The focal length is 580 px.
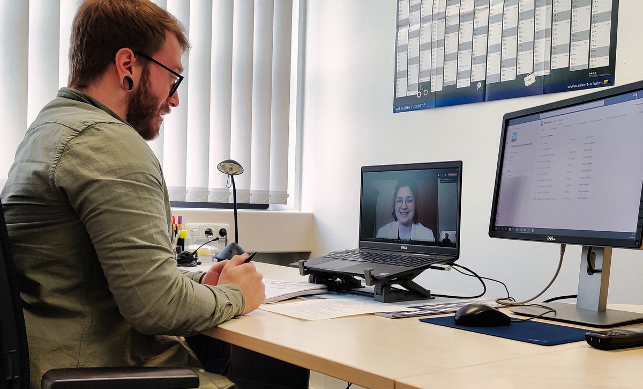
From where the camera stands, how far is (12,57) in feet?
7.34

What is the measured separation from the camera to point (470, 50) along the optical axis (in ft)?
7.43

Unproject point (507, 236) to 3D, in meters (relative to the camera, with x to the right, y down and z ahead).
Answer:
(0.45, 0.10, 1.38)

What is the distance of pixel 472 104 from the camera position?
88.8 inches

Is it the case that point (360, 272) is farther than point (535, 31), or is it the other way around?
point (535, 31)

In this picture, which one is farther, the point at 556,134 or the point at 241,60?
the point at 241,60

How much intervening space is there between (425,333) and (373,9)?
6.71 ft

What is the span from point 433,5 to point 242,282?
1688mm

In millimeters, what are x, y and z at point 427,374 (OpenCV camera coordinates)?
(135, 229, 736)

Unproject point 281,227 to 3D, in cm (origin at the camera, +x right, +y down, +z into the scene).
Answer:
(-20, 17, 288)

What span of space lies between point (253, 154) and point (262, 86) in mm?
354

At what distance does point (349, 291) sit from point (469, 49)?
1.23m

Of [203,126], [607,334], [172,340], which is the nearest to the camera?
[607,334]

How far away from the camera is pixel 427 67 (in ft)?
7.97

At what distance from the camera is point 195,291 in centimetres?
103

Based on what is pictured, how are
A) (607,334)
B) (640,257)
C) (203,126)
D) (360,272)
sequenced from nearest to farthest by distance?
(607,334), (360,272), (640,257), (203,126)

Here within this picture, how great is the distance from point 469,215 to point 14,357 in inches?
69.0

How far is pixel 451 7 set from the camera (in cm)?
234

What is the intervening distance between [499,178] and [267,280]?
2.25ft

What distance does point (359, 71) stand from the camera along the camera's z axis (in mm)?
2793

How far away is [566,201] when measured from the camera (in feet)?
4.02

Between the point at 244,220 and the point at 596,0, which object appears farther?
the point at 244,220

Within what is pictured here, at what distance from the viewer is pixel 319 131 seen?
3.03m
